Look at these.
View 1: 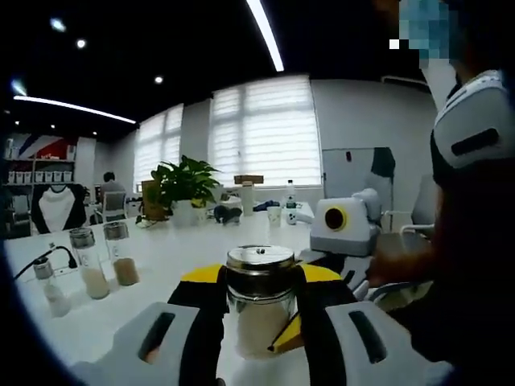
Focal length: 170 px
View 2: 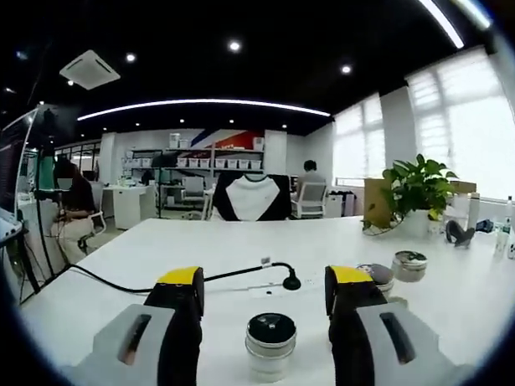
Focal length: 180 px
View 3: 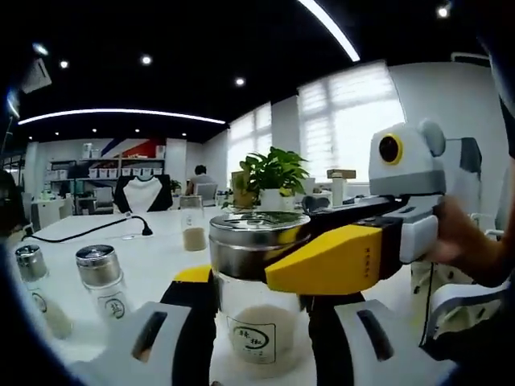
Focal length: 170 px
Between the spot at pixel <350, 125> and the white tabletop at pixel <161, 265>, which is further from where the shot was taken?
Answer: the spot at pixel <350, 125>
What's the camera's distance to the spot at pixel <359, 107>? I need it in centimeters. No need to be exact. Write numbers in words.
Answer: one hundred eighty-eight centimetres
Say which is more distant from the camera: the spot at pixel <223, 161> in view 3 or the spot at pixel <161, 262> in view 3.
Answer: the spot at pixel <223, 161> in view 3
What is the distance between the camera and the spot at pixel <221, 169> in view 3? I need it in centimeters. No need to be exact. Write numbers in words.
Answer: four hundred sixty centimetres
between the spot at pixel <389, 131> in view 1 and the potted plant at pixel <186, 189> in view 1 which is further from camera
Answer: the spot at pixel <389, 131> in view 1
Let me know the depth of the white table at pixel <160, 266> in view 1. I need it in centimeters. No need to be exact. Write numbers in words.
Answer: thirty-three centimetres
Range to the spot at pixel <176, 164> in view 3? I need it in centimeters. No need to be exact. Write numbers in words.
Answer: four hundred sixty-seven centimetres
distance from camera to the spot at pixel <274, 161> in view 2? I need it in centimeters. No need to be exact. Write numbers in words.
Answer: four hundred ninety-eight centimetres
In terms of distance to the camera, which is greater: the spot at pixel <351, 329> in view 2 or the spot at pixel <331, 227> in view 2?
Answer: the spot at pixel <331, 227> in view 2
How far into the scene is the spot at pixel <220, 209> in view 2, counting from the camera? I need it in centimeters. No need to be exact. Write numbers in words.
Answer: one hundred three centimetres
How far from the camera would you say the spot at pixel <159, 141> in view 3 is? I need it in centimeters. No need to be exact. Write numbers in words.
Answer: four hundred forty-three centimetres
